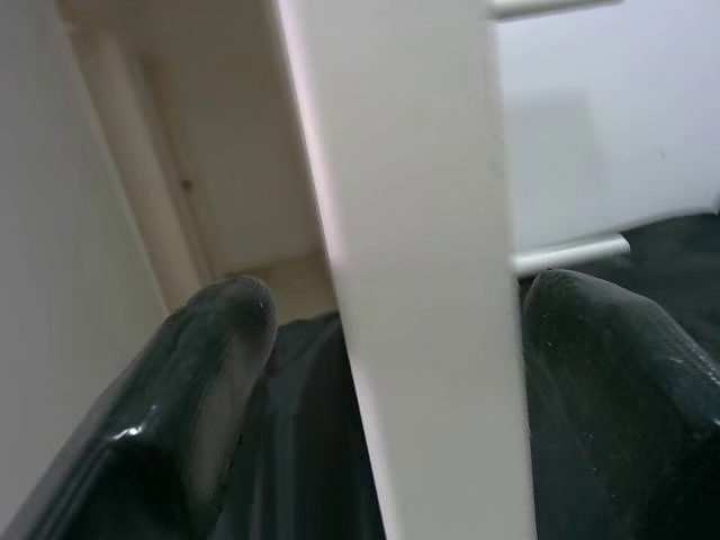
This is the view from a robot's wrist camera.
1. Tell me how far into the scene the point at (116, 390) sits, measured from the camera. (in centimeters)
Roughly 6.1 cm from the viewpoint.
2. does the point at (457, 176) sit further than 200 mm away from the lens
no
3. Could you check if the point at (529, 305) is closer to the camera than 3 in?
no
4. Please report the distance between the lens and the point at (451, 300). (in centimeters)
9.4 cm from the camera.
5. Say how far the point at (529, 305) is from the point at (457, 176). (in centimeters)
Close to 3.8 cm.
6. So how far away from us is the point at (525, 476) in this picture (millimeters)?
I'd say 113 mm.
